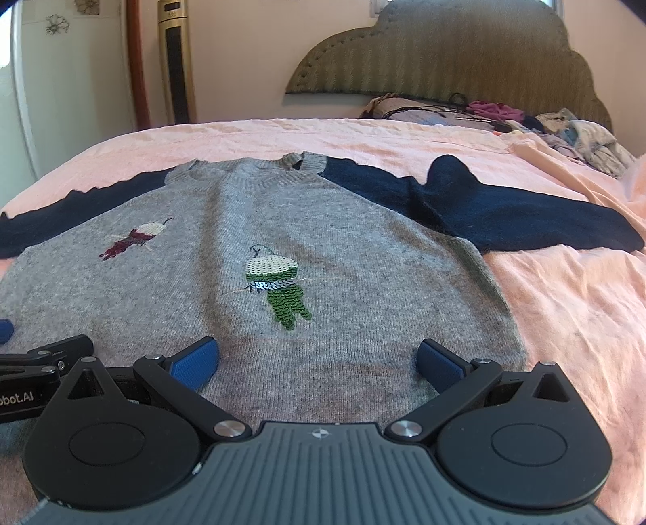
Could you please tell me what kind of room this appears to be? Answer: A bedroom
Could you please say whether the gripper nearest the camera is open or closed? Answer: It is open
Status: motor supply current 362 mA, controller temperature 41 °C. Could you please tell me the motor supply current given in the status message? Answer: 362 mA
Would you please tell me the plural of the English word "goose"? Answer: Geese
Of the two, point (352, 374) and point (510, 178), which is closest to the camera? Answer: point (352, 374)
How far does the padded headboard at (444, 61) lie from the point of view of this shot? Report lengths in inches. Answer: 39.6 inches
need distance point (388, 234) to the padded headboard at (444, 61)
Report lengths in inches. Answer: 51.1 inches
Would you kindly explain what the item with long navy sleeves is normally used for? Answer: It is worn on the upper body to keep warm.
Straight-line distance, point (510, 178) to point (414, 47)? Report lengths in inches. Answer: 42.2 inches
